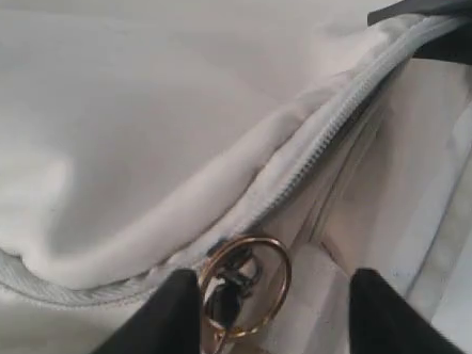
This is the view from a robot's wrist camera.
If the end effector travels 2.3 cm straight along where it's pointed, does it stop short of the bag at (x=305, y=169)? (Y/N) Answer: Y
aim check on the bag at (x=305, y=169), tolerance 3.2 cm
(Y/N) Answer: Y
